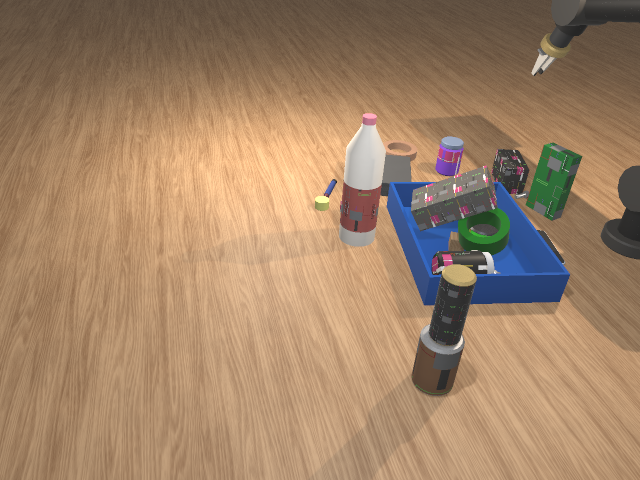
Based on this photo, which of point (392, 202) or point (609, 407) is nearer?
point (609, 407)

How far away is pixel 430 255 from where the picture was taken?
1.303 metres

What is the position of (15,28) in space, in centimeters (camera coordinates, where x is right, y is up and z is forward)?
(-149.2, 103.6, 271.2)

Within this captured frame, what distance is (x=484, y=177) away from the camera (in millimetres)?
1246

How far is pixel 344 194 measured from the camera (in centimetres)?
127.3

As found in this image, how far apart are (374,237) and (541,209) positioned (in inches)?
19.29

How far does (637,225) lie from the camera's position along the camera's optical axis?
132.5cm

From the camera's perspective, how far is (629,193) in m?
1.306

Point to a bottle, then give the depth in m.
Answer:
[362, 184], 1.228 m

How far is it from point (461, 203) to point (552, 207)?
361 mm

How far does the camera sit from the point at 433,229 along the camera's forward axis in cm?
139.8

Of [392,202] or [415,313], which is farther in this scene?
[392,202]

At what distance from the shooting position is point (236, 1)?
3478 millimetres

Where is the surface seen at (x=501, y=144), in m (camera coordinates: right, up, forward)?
(0.612, 0.322, 1.865)

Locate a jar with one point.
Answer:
(449, 156)

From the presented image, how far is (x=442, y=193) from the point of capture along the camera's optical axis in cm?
127.7

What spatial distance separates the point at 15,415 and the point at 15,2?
3059 millimetres

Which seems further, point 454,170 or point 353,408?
point 454,170

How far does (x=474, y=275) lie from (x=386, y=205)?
26.05 inches
